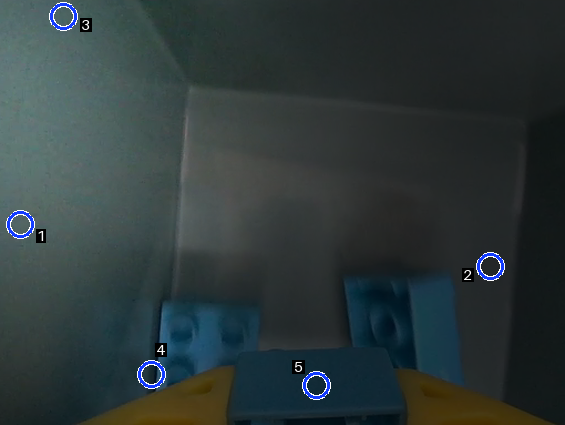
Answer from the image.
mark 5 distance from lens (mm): 72
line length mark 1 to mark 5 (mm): 53
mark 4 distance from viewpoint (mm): 138
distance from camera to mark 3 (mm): 76
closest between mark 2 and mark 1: mark 1
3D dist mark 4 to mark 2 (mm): 127
